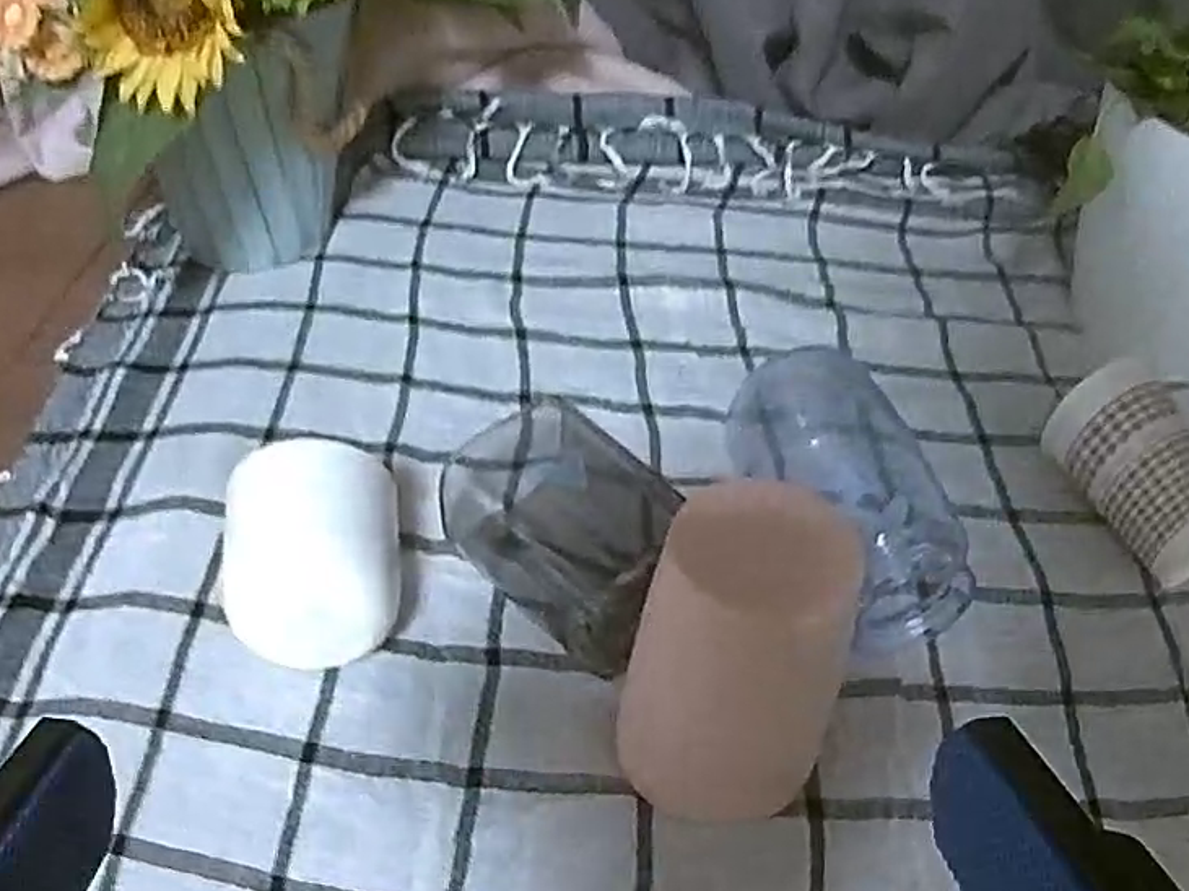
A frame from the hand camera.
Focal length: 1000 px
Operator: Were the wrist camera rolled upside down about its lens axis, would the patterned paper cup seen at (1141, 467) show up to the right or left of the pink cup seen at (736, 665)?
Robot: Left.
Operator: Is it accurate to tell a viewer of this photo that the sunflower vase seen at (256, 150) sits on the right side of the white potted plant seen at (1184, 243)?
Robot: No.
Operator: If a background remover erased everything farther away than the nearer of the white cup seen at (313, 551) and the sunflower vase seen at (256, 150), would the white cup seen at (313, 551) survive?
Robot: Yes.
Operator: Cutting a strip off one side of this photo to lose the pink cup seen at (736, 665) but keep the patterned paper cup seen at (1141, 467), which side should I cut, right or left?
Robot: Left.
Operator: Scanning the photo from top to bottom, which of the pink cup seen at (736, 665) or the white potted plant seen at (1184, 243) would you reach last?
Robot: The pink cup.
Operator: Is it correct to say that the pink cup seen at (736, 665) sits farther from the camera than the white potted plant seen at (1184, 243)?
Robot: No.
